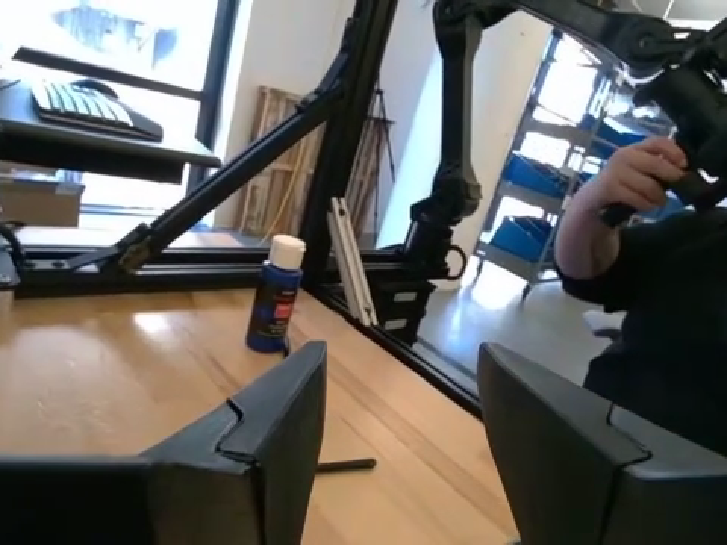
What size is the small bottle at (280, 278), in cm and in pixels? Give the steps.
Physical size ≈ 10.1 cm
Edges: (264, 351), (290, 236)
Size in the image = √((290 - 264)² + (351 - 236)²) = 118 px
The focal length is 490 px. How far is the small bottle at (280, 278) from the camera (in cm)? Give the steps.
Distance from the camera = focal length · physical size / size in the image = 490 · 10.1 / 118 = 41.9 cm
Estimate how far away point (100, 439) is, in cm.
27.8
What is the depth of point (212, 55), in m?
3.11
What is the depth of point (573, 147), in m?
3.46
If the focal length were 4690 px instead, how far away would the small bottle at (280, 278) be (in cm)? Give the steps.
Distance from the camera = focal length · physical size / size in the image = 4690 · 10.1 / 118 = 401.4 cm
